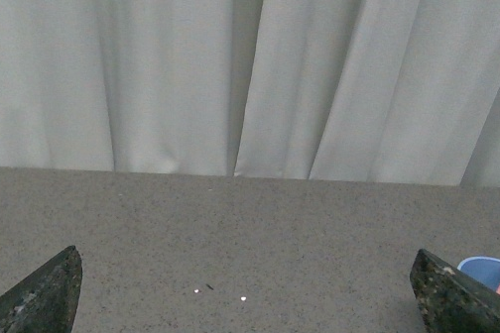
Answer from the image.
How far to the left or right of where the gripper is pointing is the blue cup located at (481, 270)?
0.252 metres right.

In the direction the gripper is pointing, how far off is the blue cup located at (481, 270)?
Around 0.205 metres.

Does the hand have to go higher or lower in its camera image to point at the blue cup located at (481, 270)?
Down.

